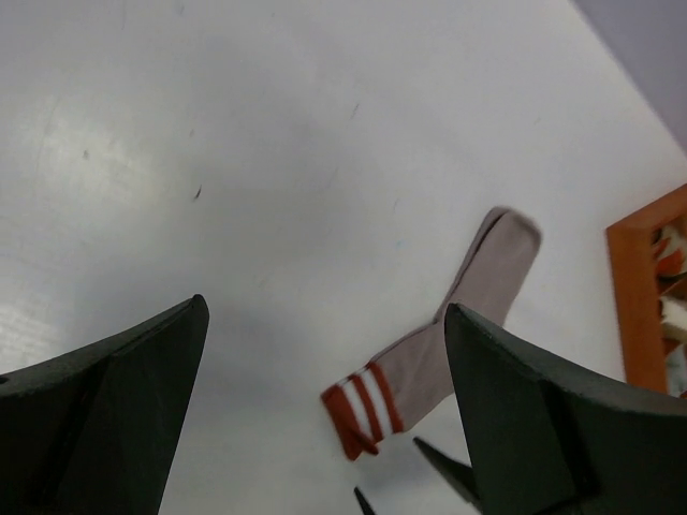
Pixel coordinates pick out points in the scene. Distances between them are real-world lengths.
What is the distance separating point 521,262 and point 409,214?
157 mm

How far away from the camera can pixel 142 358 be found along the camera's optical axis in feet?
0.332

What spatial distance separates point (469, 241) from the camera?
414 millimetres

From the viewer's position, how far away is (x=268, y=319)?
12.67 inches

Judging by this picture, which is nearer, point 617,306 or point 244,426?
point 244,426

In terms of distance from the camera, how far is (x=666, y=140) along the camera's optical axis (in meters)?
0.572

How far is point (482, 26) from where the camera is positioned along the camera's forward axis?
1.314ft

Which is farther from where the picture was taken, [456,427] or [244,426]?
[456,427]

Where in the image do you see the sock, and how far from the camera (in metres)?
(485, 275), 0.426 metres

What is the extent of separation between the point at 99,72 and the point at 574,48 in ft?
1.568

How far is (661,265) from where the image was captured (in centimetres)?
50.3

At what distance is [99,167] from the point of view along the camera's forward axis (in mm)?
261

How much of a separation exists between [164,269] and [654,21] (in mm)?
548

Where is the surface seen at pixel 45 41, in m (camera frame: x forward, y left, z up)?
(0.243, 0.173, 0.128)

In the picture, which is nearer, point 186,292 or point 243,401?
point 186,292

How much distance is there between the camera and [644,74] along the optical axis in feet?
1.671

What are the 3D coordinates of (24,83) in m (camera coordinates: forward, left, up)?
(0.240, 0.183, 0.102)
